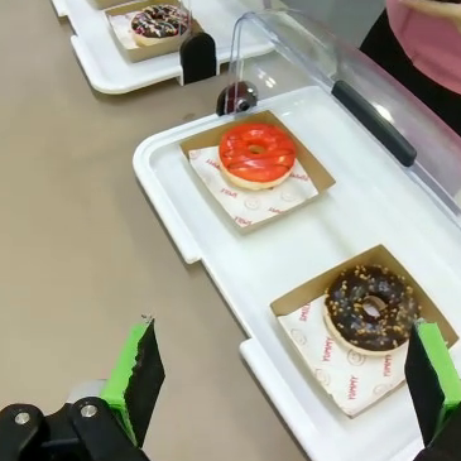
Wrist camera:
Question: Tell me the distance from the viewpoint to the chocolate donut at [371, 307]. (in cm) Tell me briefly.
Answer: Seen from the camera, the chocolate donut at [371, 307] lies at a depth of 43.4 centimeters.

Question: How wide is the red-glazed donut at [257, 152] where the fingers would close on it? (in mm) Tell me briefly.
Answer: Edge to edge, the red-glazed donut at [257, 152] spans 86 millimeters.

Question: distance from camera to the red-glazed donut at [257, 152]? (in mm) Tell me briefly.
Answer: The estimated depth of the red-glazed donut at [257, 152] from the camera is 535 millimeters.

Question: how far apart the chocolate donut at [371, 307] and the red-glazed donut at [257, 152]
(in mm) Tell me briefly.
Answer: Between the chocolate donut at [371, 307] and the red-glazed donut at [257, 152], the distance is 224 millimeters.

